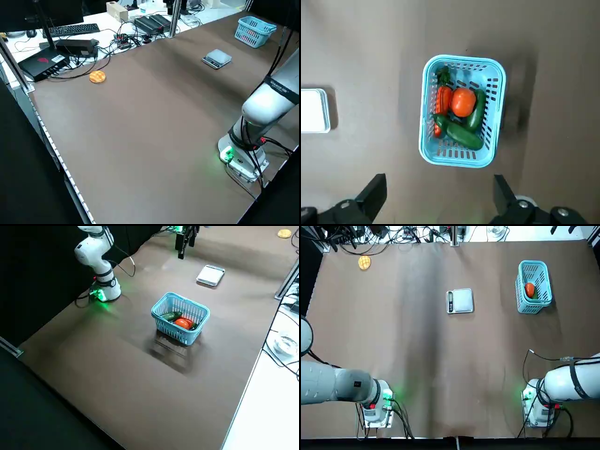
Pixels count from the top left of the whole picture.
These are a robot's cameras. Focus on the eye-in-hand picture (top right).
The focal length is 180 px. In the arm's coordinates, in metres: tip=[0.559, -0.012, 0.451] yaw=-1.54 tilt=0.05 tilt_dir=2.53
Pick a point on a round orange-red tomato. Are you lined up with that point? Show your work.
Round orange-red tomato: at (462, 101)
Where the gripper would land: (452, 111)
Offset right in the picture: about 0.031 m
Offset up in the picture: about 0.029 m
Picture right, in the arm's axes = (cos(yaw), sin(yaw)) = (cos(-1.54), sin(-1.54)) = (0.031, -1.000)
Picture up, in the arm's axes = (-sin(yaw), cos(yaw)) = (1.000, 0.031)
Move = offset right * picture right + offset up * picture up = 0.031 * (0.031, -1.000) + 0.029 * (1.000, 0.031) = (0.030, -0.030) m
New position = tip + move = (0.559, -0.012) + (0.030, -0.030) = (0.589, -0.042) m
Length of the move = sqrt(0.030^2 + (-0.030)^2) = 0.042 m
Lined up (within 0.02 m)? 0.042 >= 0.02, so no
